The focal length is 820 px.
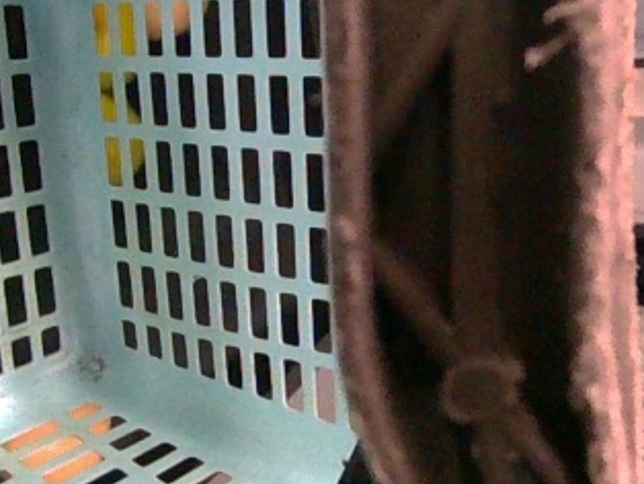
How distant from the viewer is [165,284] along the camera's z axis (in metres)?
0.343

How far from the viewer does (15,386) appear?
1.179 feet

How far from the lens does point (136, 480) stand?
12.73 inches

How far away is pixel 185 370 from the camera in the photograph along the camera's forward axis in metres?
0.346

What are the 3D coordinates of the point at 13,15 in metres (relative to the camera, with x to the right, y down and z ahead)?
(-0.121, -0.089, 0.324)

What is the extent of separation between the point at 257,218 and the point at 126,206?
6.7 cm

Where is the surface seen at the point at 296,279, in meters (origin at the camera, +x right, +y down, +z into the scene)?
(-0.009, 0.014, 0.304)

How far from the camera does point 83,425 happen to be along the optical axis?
14.01 inches

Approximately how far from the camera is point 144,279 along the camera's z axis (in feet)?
1.145

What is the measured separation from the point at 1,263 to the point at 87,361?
0.199ft

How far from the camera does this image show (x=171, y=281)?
0.341 m

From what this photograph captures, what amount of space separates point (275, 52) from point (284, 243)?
6.9cm

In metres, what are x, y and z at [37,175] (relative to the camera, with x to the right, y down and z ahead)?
(-0.118, -0.028, 0.348)

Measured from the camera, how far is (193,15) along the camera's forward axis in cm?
29.6

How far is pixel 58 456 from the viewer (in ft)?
1.108
